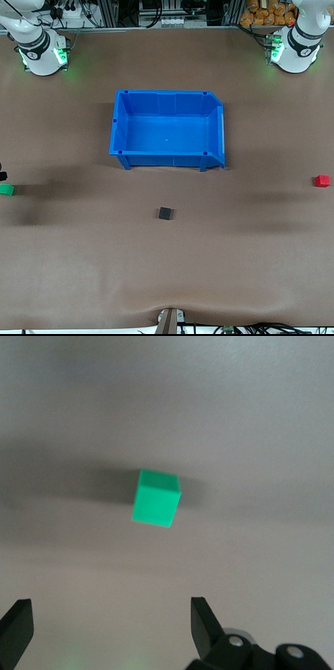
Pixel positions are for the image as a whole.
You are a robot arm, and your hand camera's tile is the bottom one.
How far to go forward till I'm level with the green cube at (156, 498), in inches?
2.8in
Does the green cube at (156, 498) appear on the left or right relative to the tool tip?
right
